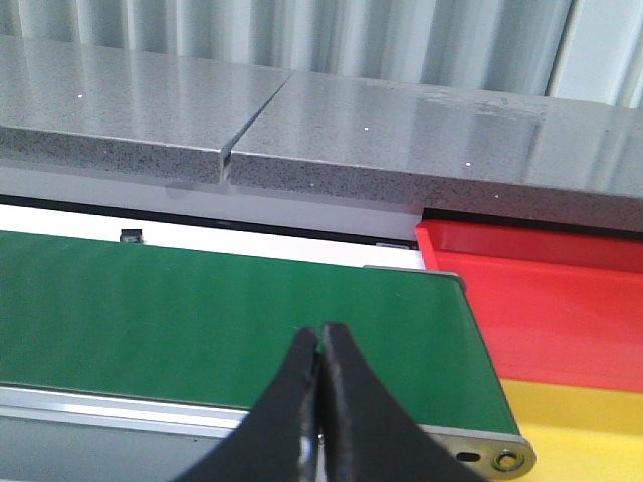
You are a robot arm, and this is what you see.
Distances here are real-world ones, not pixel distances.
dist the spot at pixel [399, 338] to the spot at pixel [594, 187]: 33.8 cm
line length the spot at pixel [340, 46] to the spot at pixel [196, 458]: 99.8 cm
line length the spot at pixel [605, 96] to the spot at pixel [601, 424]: 90.6 cm
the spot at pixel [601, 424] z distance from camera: 34.0 cm
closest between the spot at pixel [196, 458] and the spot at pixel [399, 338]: the spot at pixel [196, 458]
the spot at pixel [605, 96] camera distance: 104.0 cm
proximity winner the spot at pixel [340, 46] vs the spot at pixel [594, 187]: the spot at pixel [594, 187]
